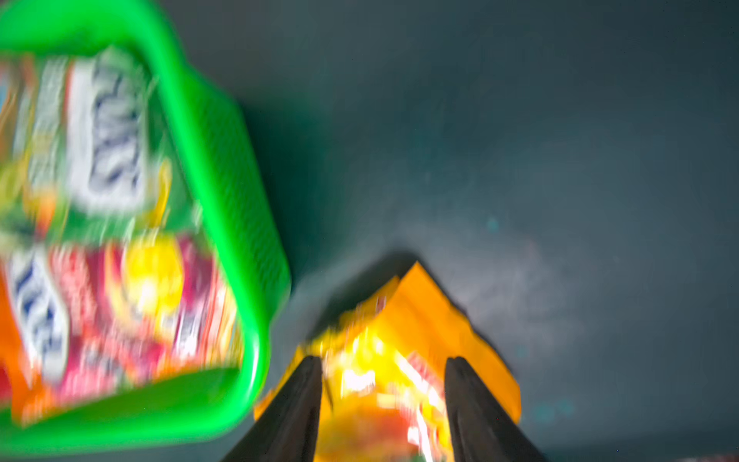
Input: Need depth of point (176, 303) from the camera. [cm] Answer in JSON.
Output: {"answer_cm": 16.6}
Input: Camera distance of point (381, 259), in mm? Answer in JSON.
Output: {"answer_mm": 231}
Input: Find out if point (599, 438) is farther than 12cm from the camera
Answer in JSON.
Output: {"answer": true}
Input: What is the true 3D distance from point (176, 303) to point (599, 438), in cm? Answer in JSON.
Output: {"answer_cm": 33.4}
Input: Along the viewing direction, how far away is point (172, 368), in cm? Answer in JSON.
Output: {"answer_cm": 17.6}
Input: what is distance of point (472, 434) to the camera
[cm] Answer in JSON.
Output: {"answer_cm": 7.0}
